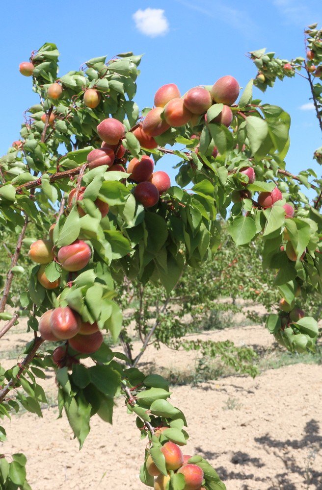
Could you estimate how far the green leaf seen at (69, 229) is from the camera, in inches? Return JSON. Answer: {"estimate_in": 34.6}
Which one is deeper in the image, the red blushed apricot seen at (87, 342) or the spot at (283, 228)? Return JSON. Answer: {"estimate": "spot at (283, 228)"}
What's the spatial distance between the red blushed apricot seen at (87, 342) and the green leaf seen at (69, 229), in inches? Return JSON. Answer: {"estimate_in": 6.6}
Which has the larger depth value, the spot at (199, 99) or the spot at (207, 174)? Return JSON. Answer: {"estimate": "spot at (207, 174)"}
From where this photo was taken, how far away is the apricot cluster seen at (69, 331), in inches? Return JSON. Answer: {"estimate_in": 33.3}
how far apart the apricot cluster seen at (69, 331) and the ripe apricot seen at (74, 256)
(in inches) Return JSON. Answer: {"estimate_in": 4.3}
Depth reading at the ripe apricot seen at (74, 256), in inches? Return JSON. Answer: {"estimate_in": 34.8}
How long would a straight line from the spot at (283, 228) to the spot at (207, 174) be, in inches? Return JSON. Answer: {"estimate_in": 6.6}
